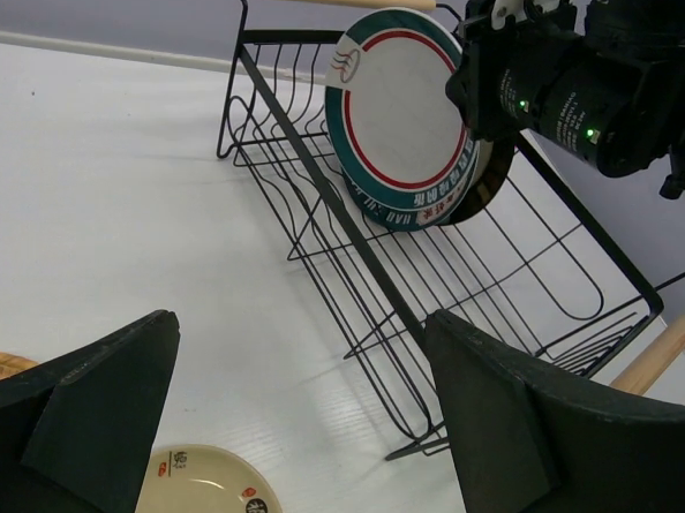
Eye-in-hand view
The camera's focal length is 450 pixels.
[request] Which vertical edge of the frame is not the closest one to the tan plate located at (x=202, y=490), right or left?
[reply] right
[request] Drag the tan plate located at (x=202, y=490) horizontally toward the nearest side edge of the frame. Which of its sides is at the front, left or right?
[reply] left
